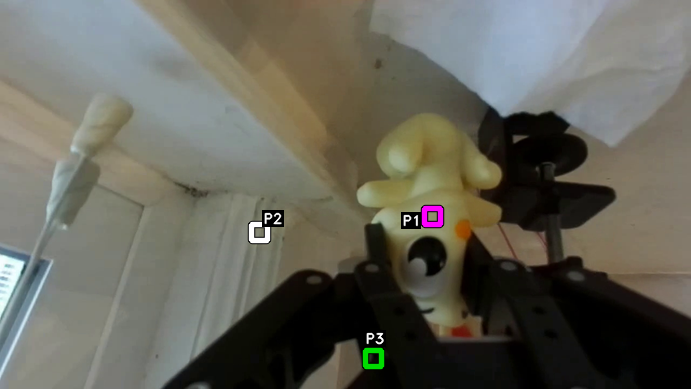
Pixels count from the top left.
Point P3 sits 10 centimeters from the camera.
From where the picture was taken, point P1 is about 15 centimeters away.
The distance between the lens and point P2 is 22 centimeters.
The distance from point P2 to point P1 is 11 centimeters.
